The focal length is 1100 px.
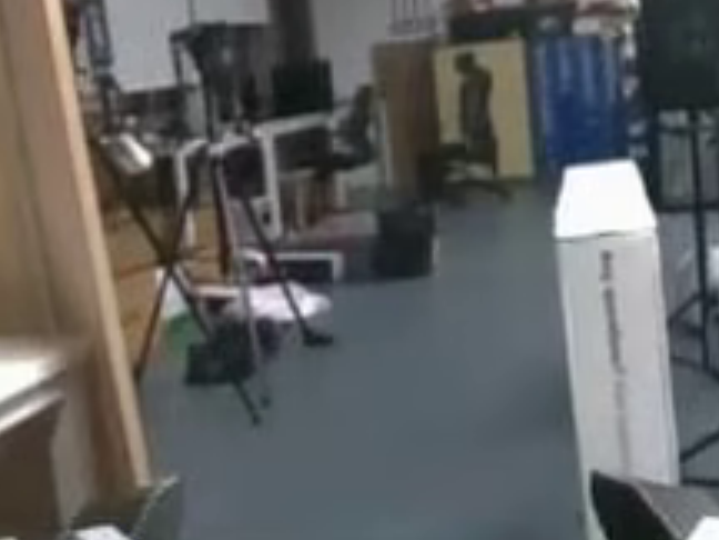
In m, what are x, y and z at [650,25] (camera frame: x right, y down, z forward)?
(0.593, -0.500, 2.234)

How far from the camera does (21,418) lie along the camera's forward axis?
4.363 ft

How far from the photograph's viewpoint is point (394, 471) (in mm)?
3006

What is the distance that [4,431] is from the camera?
1.422 meters

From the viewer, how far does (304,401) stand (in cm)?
368.4

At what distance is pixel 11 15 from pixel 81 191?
1.626ft

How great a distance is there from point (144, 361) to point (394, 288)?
138.9 centimetres

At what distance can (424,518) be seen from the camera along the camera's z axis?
8.844 feet

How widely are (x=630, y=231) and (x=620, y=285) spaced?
0.061 meters

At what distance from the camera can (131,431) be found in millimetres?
1358

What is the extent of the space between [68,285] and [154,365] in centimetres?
286.2

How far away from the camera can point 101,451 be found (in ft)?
4.797

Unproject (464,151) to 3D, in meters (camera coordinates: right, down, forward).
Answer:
(0.732, -0.833, 7.709)

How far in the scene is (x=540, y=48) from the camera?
751.2 cm

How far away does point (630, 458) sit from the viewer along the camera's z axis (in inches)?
50.48

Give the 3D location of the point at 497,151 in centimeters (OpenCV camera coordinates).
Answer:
(96.2, -83.0, 768.6)
